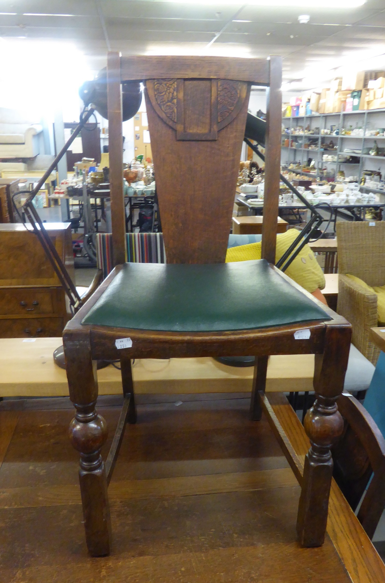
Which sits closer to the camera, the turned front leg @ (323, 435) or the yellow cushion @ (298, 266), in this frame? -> turned front leg
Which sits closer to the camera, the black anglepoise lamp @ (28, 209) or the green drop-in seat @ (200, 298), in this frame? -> green drop-in seat
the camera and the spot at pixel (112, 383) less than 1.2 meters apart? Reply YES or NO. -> NO
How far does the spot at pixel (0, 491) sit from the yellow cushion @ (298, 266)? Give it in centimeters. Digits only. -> 121.9
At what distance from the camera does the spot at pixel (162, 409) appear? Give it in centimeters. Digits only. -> 158.5
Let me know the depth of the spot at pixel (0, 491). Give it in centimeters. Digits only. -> 126.8
